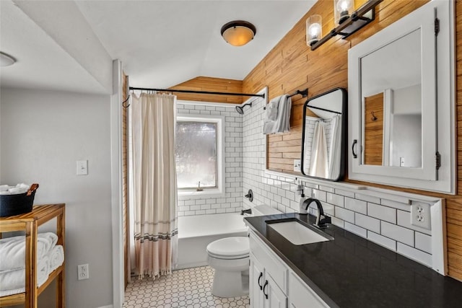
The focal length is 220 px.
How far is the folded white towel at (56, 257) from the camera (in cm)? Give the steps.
Edge pixels: (60, 245), (49, 273)
Real span ≈ 22.3 cm
Span in the image = √((60 − 49)² + (273 − 245)²) = 30 px
Depth = focal length × real span ÷ span in the image = 220 × 22.3 ÷ 30 = 163.5 cm
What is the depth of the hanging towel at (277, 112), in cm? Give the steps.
Edge pixels: (278, 96), (276, 133)
Real span ≈ 34.9 cm
Span in the image = √((278 − 276)² + (133 − 96)²) = 37 px
Depth = focal length × real span ÷ span in the image = 220 × 34.9 ÷ 37 = 207.5 cm
